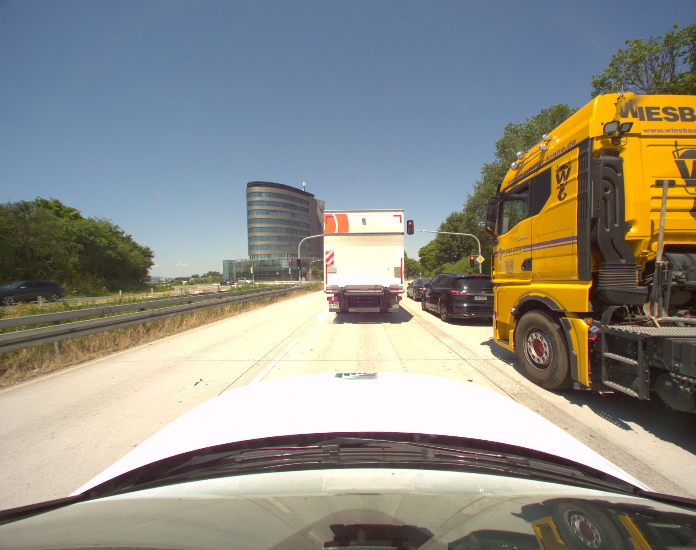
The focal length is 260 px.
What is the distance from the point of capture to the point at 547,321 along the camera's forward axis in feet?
11.2

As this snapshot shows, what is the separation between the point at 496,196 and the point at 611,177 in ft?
5.85

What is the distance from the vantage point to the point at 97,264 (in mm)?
33112

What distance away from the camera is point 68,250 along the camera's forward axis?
27.1 m

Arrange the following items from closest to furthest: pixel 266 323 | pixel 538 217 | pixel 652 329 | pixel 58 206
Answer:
pixel 652 329 < pixel 538 217 < pixel 266 323 < pixel 58 206

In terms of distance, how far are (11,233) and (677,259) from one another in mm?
35878

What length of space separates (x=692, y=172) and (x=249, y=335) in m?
8.23

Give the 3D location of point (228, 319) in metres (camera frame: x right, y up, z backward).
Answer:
(-4.57, -1.69, -9.61)

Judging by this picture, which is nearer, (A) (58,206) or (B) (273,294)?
(B) (273,294)

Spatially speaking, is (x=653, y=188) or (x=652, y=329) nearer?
(x=652, y=329)

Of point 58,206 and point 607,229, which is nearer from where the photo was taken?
point 607,229

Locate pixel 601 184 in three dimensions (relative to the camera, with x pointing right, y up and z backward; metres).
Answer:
(2.77, 0.98, -2.89)

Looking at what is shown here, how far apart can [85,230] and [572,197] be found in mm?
39127

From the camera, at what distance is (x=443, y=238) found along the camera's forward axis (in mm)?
49248

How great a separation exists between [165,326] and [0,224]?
77.7 ft

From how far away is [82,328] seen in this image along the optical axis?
17.8ft

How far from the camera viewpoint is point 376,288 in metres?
8.05

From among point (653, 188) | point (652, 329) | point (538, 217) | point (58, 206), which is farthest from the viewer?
point (58, 206)

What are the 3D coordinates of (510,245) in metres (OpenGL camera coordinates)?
(2.62, 0.46, -4.31)

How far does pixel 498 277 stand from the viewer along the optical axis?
473cm

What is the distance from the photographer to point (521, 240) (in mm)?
4039

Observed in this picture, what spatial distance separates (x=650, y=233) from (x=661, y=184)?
0.63 m

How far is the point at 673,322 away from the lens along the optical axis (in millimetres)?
2993
